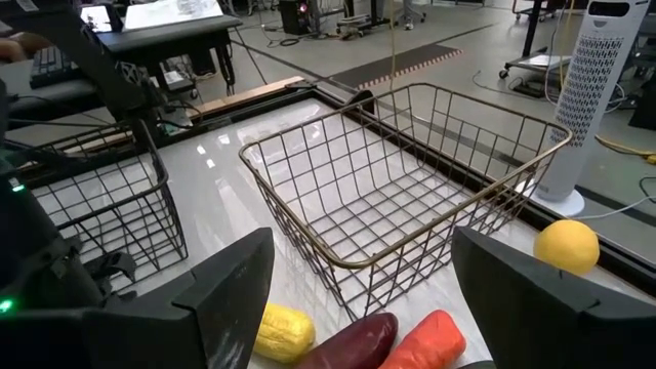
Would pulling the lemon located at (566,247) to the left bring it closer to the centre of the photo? Yes
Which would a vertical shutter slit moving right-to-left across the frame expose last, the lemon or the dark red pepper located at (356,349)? The dark red pepper
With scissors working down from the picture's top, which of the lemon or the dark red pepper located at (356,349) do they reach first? The lemon
